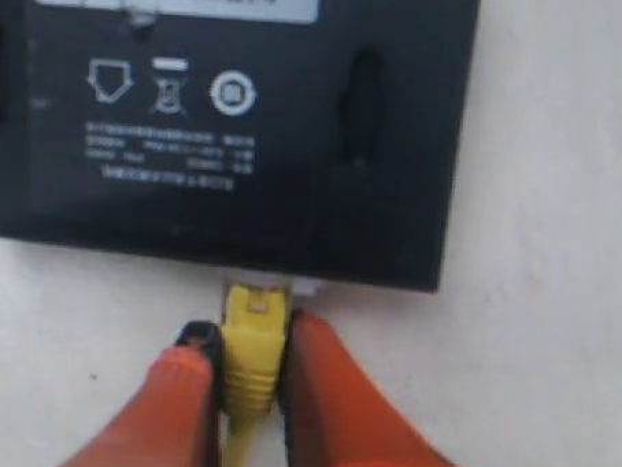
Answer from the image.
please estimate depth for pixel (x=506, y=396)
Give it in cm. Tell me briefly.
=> Looks like 13.2cm.
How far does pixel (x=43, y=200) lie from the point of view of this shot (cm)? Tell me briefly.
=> Somewhere near 10.2cm.
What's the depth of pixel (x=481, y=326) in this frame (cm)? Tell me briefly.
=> It's about 12.9cm away.
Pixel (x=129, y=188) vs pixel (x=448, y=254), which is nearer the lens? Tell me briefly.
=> It's pixel (x=129, y=188).
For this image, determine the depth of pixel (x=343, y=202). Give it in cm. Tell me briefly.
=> Around 9.7cm.
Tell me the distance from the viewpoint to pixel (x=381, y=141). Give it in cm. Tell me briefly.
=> Pixel (x=381, y=141) sits about 9.5cm away.
